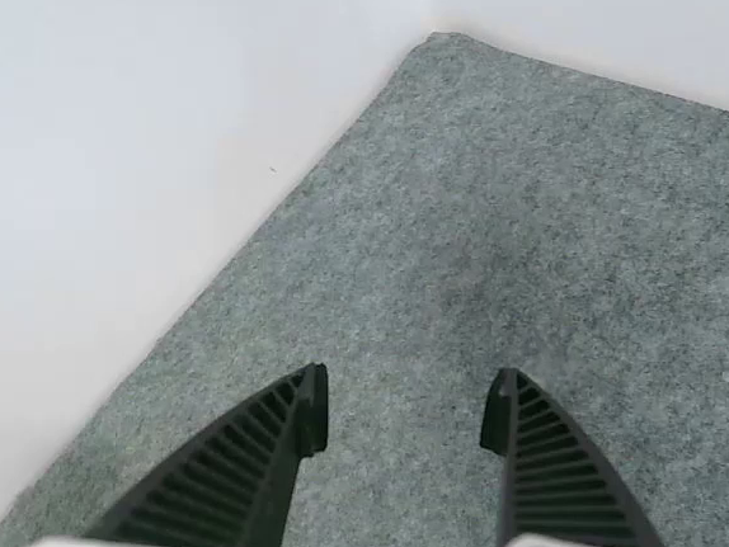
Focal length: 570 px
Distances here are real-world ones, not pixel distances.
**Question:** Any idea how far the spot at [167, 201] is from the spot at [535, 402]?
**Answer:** approx. 13.2in

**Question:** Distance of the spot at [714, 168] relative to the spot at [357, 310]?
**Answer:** approx. 9.1in

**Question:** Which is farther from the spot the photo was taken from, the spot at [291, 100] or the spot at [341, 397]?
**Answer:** the spot at [291, 100]

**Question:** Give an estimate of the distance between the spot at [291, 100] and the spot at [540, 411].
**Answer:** approx. 14.2in

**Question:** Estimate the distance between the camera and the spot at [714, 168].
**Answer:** approx. 13.2in

